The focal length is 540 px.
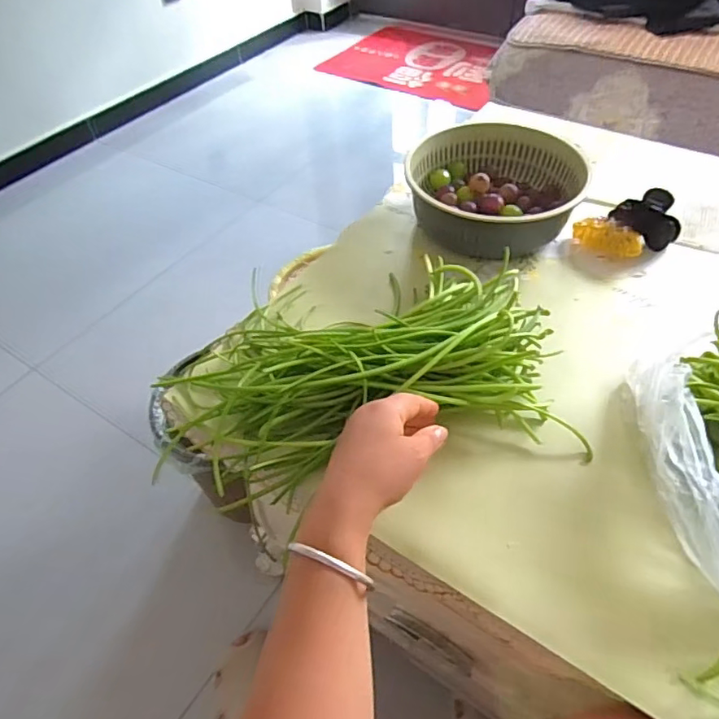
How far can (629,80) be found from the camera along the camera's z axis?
3.972ft

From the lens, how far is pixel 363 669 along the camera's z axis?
0.34 metres

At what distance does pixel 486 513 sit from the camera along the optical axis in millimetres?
455

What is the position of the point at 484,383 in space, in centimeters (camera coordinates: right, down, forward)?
(11.6, 2.2, 49.9)

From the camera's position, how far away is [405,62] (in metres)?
2.45

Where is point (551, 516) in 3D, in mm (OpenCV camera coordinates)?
(160, 132, 451)

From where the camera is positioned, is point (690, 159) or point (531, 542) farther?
point (690, 159)

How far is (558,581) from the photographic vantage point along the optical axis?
416mm

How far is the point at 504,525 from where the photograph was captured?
447 millimetres

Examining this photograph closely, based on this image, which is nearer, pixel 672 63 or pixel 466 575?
pixel 466 575

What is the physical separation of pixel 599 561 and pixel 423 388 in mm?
198

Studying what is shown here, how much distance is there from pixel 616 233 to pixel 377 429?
1.461 feet

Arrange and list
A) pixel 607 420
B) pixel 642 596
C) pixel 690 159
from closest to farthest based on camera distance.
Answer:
1. pixel 642 596
2. pixel 607 420
3. pixel 690 159

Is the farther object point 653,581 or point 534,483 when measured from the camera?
point 534,483

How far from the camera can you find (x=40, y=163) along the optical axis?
1.88 metres

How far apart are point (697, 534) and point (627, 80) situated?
3.816 feet

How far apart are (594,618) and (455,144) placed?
0.59m

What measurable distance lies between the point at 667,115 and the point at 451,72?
1.40m

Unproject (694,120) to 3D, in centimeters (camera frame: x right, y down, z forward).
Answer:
(71.7, -51.1, 115.5)

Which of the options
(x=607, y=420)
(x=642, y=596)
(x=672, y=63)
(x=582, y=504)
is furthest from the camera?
(x=672, y=63)

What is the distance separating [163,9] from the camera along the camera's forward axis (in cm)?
231.0

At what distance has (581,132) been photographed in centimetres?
88.6

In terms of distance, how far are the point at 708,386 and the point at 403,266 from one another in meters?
0.37
